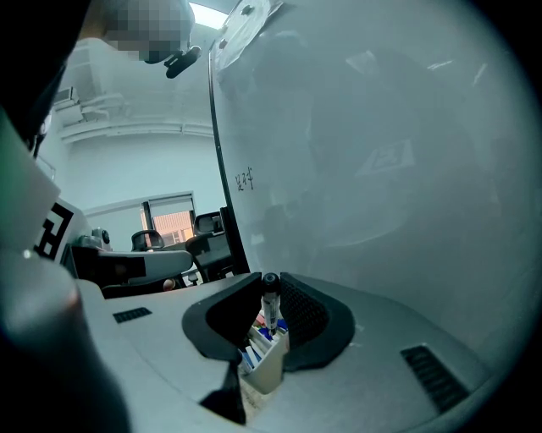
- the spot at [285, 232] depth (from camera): 5.3 inches.
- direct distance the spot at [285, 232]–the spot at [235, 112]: 7.3 inches.
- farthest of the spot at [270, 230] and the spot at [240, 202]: The spot at [240, 202].
